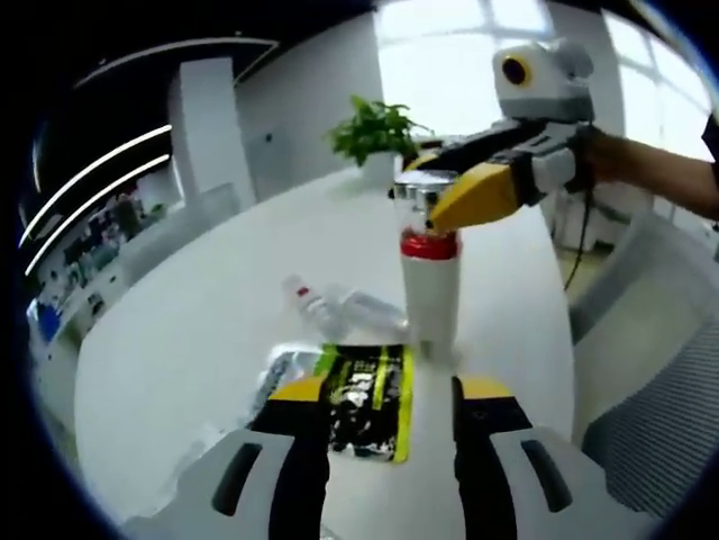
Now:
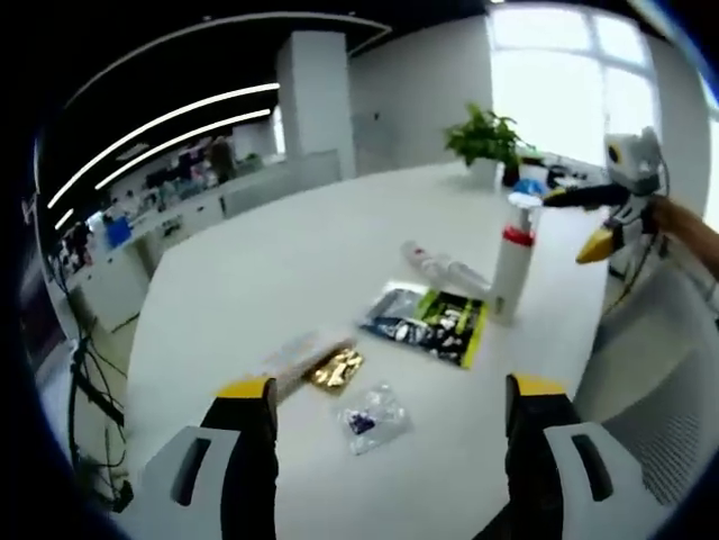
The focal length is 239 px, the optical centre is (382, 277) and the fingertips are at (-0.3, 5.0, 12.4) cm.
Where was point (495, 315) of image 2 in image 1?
[425, 361]
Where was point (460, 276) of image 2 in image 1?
[362, 313]
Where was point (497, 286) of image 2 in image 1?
[416, 319]
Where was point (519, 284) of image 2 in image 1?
[450, 305]
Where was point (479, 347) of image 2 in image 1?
[412, 419]
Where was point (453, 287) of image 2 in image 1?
[356, 333]
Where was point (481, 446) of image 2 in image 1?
out of view
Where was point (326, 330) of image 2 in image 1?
[212, 431]
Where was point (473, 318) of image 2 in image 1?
[395, 377]
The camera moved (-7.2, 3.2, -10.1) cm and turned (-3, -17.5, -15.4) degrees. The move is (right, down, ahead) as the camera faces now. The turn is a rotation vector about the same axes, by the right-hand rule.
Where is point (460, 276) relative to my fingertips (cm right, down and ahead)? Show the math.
Match in image 1: (362, 313)
Lens distortion: too large to triangulate
Estimated depth: about 34.6 cm
Right of the camera: about 11.6 cm
Down from the camera: about -0.2 cm
From the fingertips = (right, down, depth) - fingertips = (11.6, -0.2, 34.6) - (-0.3, 5.0, 12.4) = (11.9, -5.2, 22.2) cm
Would the fingertips close on that exact spot? no
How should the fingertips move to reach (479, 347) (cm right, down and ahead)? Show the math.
Match in image 1: (412, 419)
Lens distortion: too large to triangulate
Estimated depth: about 26.5 cm
Right of the camera: about 11.7 cm
Down from the camera: about 8.5 cm
From the fingertips = (right, down, depth) - fingertips = (11.7, 8.5, 26.5) - (-0.3, 5.0, 12.4) = (12.0, 3.5, 14.1) cm
Would the fingertips close on that exact spot? no
